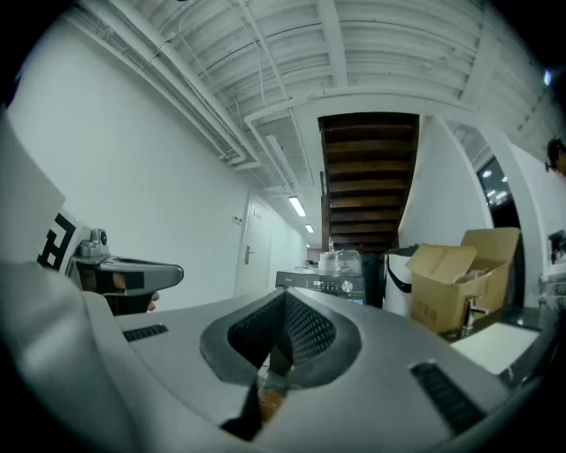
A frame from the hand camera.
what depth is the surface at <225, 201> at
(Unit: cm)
Somewhere near 178.3 cm.
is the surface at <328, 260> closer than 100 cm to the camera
No
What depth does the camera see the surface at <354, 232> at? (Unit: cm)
Close to 221.2 cm.
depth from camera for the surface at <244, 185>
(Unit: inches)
It's 86.8 in away.
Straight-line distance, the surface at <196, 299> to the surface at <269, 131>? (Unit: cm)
About 230.8 cm.
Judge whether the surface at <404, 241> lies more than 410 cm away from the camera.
No
